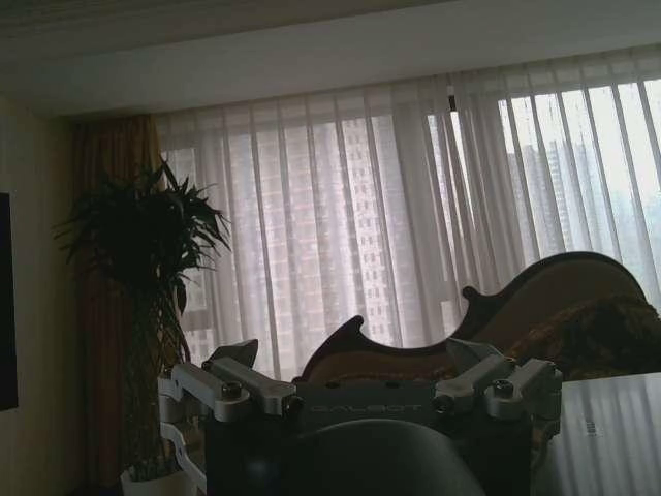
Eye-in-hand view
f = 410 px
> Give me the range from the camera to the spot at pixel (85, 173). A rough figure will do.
Estimated at 100 in.
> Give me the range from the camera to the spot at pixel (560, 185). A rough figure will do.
Estimated at 102 in.
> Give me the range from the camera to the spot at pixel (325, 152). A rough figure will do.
Estimated at 105 in.
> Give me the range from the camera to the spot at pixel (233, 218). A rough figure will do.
Estimated at 104 in.
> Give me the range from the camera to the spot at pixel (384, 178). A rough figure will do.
Estimated at 104 in.
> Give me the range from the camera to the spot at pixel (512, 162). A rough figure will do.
Estimated at 103 in.
